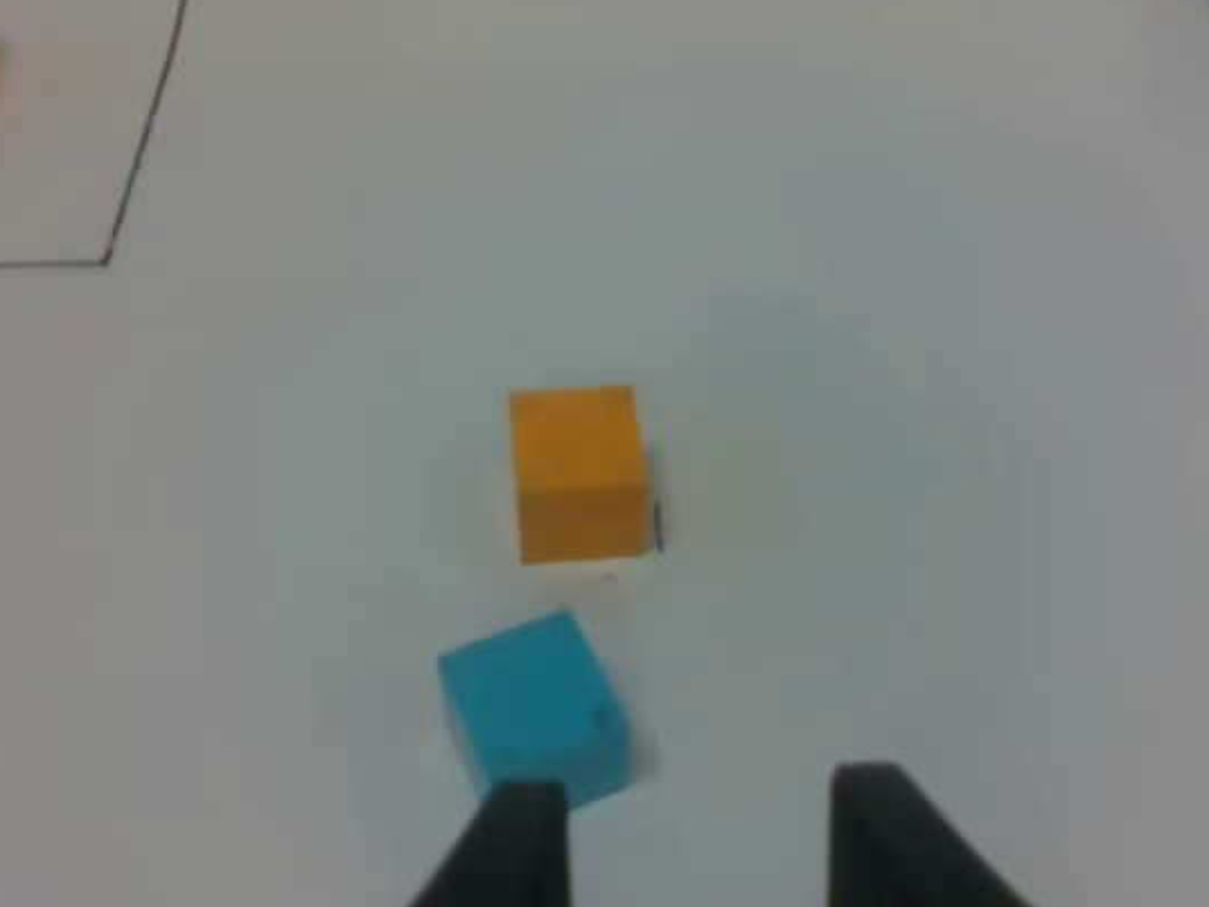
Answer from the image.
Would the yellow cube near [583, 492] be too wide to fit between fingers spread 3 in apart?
no
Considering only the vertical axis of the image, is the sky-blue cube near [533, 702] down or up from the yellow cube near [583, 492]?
down
